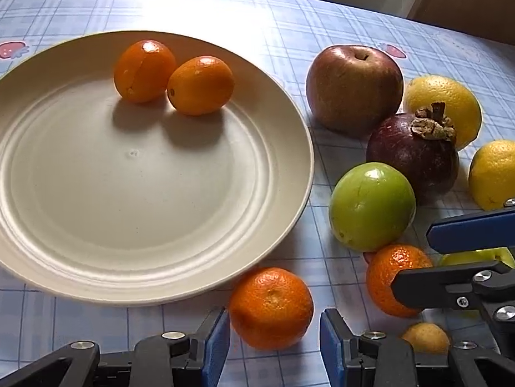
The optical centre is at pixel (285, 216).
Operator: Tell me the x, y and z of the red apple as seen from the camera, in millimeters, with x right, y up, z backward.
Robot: (47, 79, -240)
